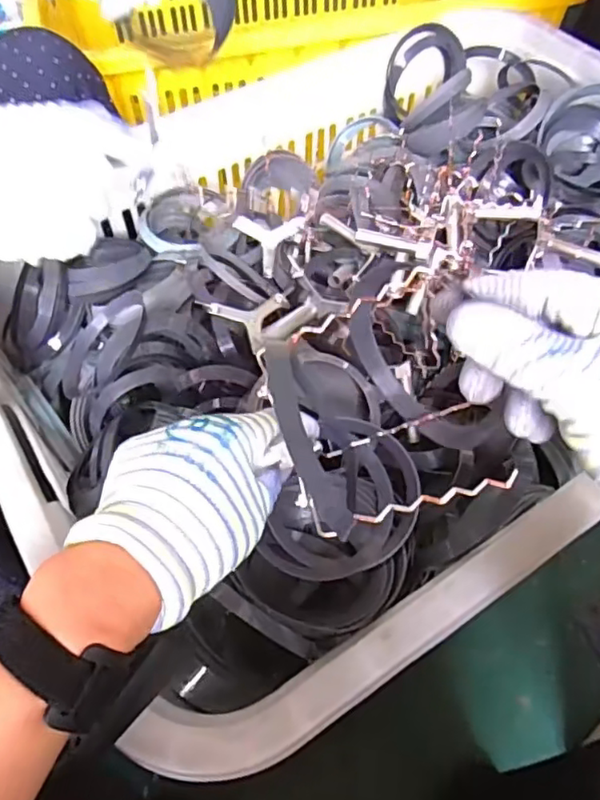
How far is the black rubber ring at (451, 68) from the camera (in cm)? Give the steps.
Endpoints: (383, 113), (461, 45)
True size ≈ 13.4 cm
Size in pixels = √((461 − 383)² + (113 − 45)²) = 103 px
Focal length ≈ 610 px
Distance = focal length × true size / size in pixels = 610 × 13.4 / 103 = 79.4 cm
